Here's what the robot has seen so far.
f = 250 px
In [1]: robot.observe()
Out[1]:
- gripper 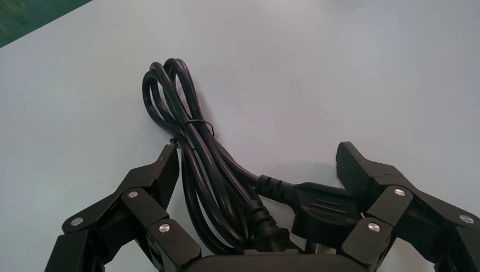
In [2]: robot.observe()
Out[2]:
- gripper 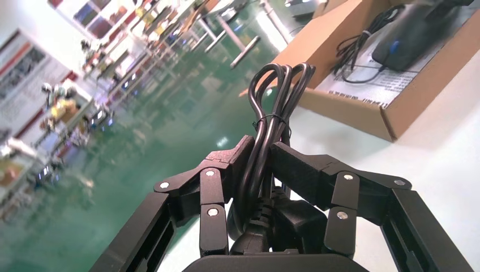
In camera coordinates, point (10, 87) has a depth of 523 centimetres.
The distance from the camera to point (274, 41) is 274 centimetres.
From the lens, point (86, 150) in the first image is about 24 centimetres away.
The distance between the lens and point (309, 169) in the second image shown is 13 centimetres.
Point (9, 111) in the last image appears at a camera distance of 543 centimetres.
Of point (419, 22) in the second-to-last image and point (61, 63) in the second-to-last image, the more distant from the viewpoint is point (61, 63) in the second-to-last image.
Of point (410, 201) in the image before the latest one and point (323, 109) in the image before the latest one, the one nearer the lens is point (410, 201) in the image before the latest one.
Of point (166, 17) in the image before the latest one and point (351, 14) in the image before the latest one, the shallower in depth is point (351, 14) in the image before the latest one.
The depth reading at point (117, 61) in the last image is 544 centimetres.
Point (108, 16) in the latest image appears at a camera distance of 506 centimetres.
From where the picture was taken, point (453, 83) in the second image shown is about 27 centimetres away.
